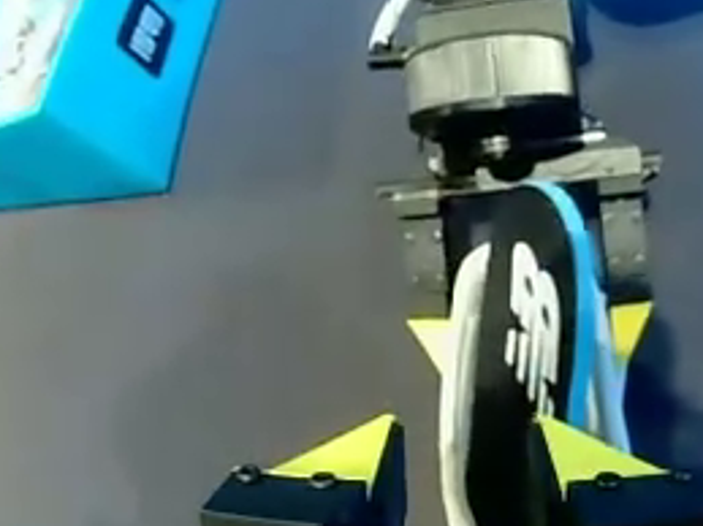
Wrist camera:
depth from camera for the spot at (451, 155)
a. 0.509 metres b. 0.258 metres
b.
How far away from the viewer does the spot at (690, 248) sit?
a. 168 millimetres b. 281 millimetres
b.
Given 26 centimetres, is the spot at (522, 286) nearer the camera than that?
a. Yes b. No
a.
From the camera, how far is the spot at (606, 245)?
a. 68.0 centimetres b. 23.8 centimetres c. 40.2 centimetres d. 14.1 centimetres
b.
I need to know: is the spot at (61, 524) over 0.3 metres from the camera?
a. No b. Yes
b.
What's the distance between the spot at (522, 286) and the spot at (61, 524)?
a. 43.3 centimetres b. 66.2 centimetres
a.
